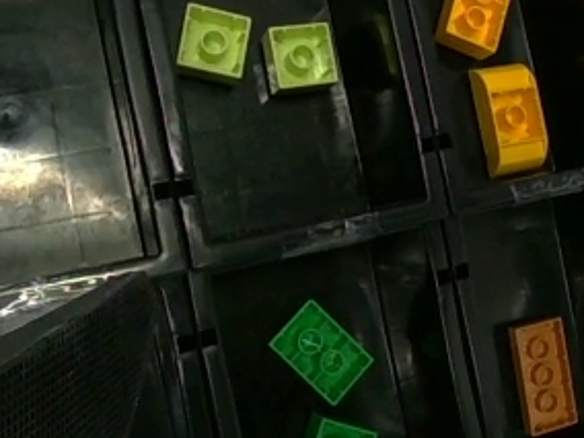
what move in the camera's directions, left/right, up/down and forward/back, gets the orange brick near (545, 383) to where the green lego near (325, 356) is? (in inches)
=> left by 4.8, up by 1.1, back by 2.4
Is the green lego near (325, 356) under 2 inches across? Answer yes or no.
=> Yes.
